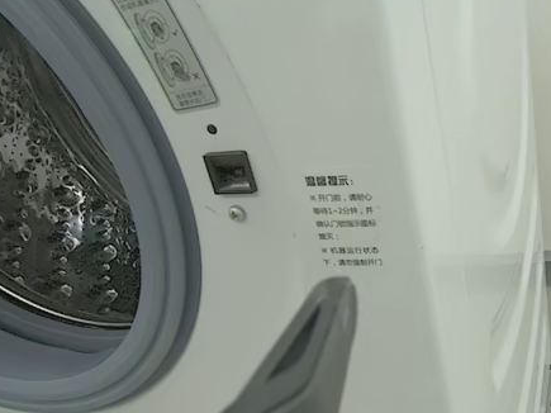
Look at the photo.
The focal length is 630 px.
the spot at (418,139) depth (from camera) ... 250 millimeters
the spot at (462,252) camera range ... 309 millimeters
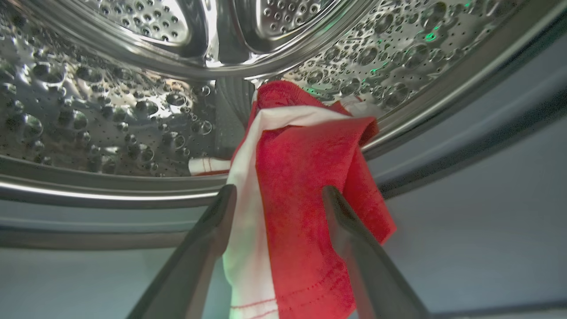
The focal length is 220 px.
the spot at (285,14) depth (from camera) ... 283 millimeters
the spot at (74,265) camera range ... 106 millimeters
